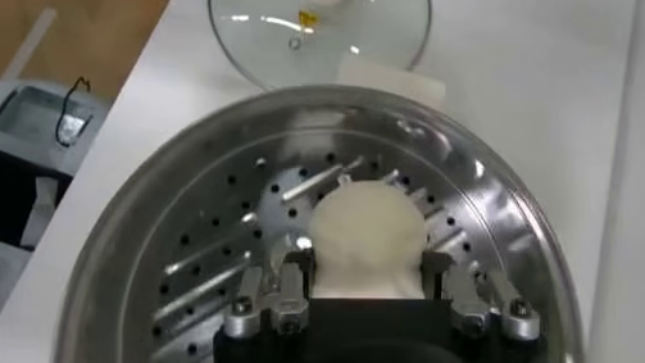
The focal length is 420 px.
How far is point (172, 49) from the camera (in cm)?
50.6
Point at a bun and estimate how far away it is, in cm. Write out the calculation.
Position in the image: (366, 236)
Endpoints: (310, 236), (427, 236)
Apparent size = 427 - 310 = 117 px
Physical size: about 6.5 cm
Distance from the camera = focal length * physical size / apparent size = 420 * 6.5 / 117 = 23.3 cm
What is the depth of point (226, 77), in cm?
50.5
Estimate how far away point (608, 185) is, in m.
0.516
